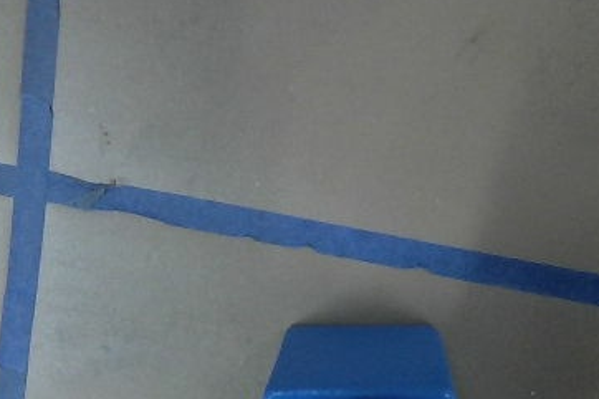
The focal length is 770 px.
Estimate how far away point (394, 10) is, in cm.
21.9
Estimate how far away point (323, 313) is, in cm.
24.0
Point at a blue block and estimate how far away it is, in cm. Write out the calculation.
Position in the image: (348, 373)
Endpoints: (269, 385), (447, 370)
Size in pixels = sqrt((447 - 269)^2 + (385 - 370)^2) = 179 px
Actual size ≈ 4.8 cm
Depth = focal length * actual size / size in pixels = 770 * 4.8 / 179 = 20.6 cm
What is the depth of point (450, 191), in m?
0.230
